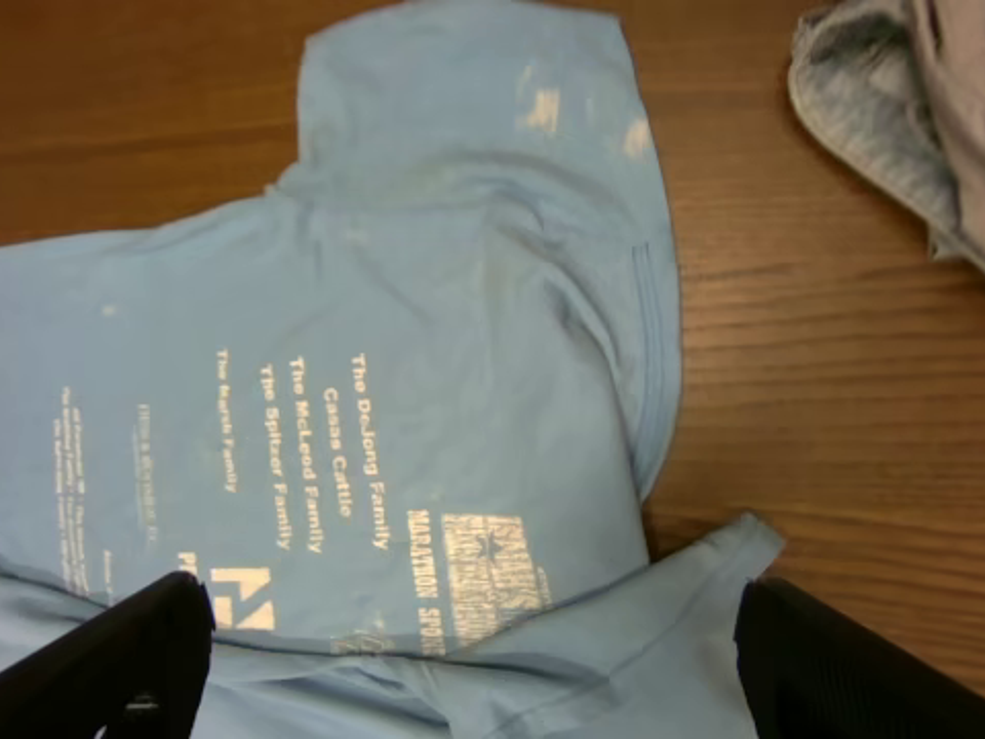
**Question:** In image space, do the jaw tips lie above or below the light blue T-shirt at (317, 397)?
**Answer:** Below

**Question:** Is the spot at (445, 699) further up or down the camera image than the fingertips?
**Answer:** Down

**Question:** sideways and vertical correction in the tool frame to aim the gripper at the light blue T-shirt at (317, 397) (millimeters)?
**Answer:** 94 millimetres to the left / 109 millimetres down

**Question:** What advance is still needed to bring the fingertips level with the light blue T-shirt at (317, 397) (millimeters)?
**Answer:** About 279 millimetres

